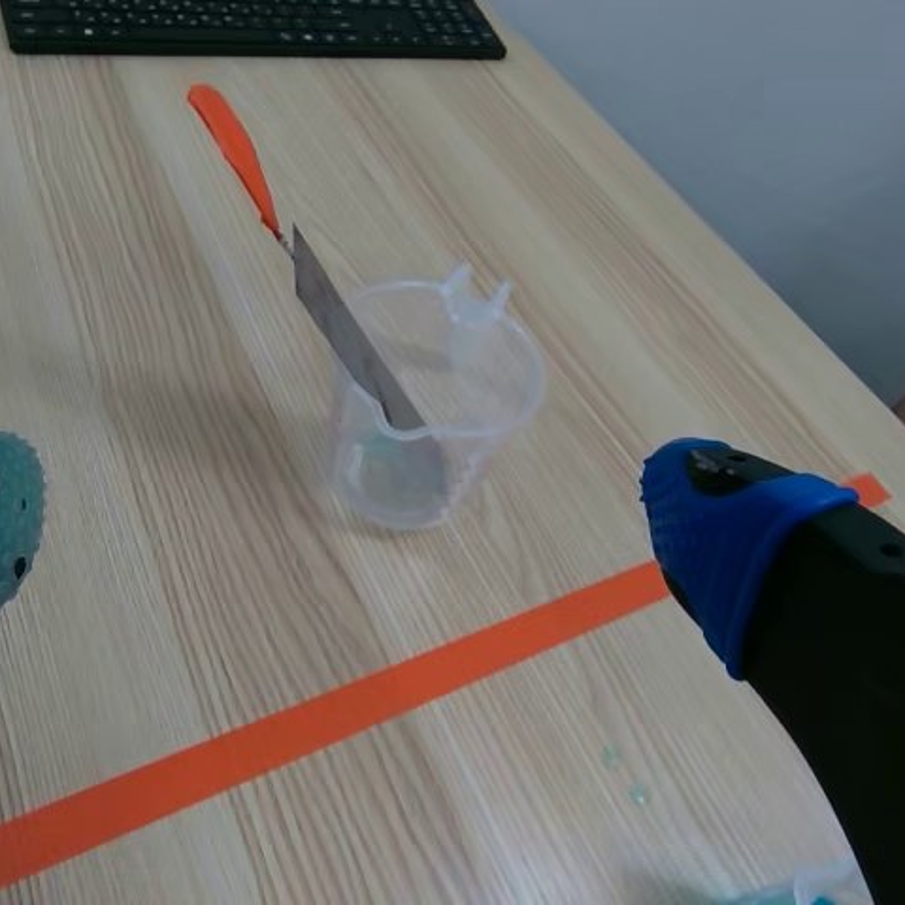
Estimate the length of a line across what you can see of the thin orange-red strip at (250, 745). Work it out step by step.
Real span ≈ 1.9 cm
Endpoints: (243, 726), (262, 773)
Span in the image = √((262 − 243)² + (773 − 726)²) = 51 px
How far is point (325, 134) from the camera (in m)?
0.545
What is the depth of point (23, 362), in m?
0.369
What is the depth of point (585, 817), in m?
0.294
